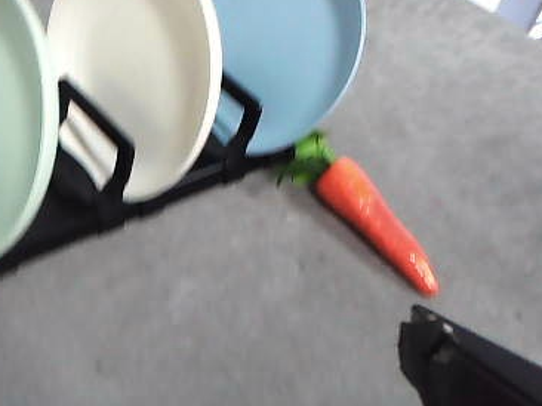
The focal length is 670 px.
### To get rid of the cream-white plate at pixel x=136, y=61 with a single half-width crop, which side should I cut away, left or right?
left

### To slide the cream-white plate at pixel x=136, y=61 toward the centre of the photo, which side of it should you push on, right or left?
left

